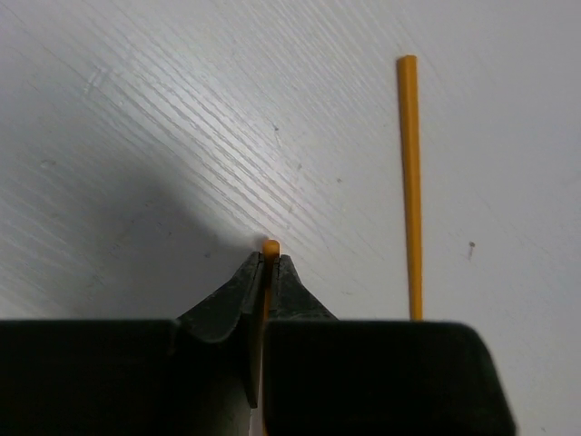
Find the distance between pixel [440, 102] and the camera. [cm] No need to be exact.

17cm.

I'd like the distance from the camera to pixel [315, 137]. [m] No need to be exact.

0.16m.

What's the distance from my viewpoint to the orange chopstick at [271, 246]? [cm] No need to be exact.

15cm.

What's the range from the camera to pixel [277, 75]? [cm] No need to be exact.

15cm.

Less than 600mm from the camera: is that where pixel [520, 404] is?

Yes.

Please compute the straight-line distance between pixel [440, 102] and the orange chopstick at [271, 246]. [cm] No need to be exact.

11cm.

